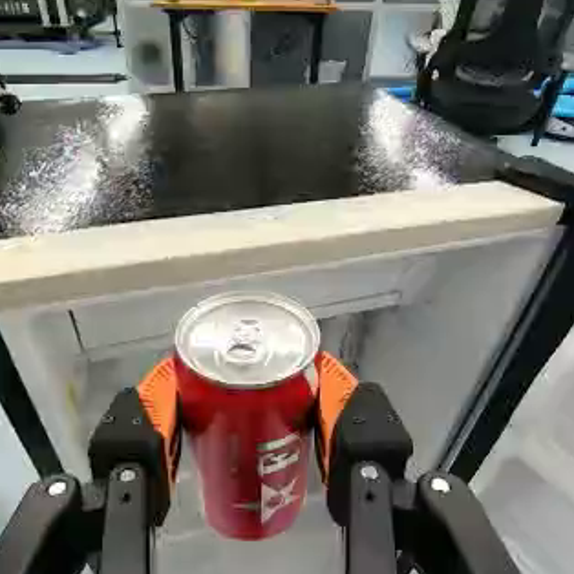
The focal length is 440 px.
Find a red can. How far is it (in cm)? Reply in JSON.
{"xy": [245, 346], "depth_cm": 15.8}
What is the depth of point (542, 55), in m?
1.584
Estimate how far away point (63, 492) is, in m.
0.120
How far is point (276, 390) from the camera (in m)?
0.148
